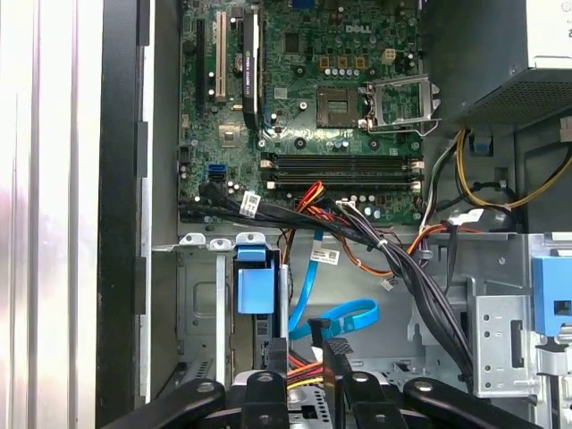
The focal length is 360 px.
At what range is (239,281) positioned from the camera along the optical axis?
0.687 feet

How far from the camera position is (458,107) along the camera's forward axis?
31.0 cm

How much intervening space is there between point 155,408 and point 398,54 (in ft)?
1.254

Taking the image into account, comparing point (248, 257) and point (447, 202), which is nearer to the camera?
point (248, 257)

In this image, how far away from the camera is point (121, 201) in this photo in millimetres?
192

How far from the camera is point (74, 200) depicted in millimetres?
363

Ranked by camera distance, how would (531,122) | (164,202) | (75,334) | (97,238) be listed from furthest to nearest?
(75,334) > (531,122) > (164,202) > (97,238)

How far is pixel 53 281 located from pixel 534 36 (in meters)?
0.456

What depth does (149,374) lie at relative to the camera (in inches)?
7.70

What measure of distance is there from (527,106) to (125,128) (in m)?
0.310

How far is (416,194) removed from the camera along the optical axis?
36.3cm

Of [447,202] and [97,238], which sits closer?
[97,238]

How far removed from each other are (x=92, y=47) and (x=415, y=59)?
0.341 m

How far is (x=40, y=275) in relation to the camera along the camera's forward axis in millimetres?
358

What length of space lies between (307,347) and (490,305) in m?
0.188

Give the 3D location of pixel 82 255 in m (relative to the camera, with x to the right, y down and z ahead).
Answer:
(-0.207, 0.038, 0.362)

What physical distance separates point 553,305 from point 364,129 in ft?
0.736

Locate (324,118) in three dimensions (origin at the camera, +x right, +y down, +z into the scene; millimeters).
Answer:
(42, -101, 360)

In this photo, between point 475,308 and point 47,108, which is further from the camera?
point 47,108

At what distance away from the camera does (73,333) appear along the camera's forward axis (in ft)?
1.176

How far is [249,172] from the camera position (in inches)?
13.90

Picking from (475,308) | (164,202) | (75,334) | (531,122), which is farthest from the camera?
(75,334)

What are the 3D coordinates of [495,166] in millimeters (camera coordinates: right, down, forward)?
(228, -56, 378)
